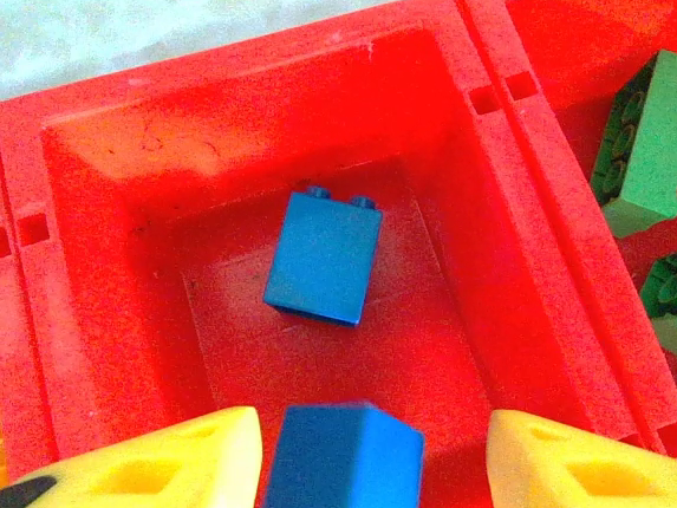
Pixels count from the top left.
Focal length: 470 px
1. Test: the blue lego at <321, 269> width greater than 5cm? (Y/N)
N
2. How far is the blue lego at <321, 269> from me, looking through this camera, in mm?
150mm
